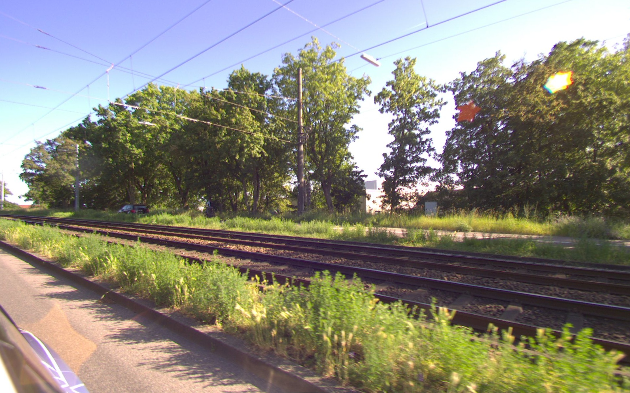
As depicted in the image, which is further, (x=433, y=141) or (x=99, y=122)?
(x=99, y=122)

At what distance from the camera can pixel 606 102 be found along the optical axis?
19.0 m

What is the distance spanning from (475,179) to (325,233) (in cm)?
1463

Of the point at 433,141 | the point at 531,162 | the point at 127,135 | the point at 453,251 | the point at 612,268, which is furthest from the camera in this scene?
the point at 127,135

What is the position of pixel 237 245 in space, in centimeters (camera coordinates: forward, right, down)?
(1047, -232, 155)

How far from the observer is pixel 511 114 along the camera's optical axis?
2108 centimetres

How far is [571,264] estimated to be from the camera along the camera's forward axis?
22.4 ft

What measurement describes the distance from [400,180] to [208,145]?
1516 cm

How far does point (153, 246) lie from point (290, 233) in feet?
16.5

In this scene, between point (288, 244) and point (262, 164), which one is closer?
point (288, 244)

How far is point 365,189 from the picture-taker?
2887 centimetres

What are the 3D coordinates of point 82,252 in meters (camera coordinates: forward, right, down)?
(7.41, -5.14, 1.25)

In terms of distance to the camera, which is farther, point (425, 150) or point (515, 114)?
point (425, 150)

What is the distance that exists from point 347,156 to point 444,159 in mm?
8515

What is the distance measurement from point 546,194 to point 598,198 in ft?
8.72

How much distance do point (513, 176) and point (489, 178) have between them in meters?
5.52

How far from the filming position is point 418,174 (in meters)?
27.8

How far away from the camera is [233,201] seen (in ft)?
132

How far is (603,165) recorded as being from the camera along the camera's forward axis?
62.4ft

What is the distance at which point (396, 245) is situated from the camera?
33.1 feet

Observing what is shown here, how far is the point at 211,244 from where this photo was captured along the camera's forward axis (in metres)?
10.9

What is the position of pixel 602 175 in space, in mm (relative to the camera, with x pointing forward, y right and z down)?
(18637, 16629, -1105)

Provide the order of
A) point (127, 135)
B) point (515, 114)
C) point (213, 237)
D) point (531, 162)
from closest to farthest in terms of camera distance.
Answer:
1. point (213, 237)
2. point (515, 114)
3. point (531, 162)
4. point (127, 135)
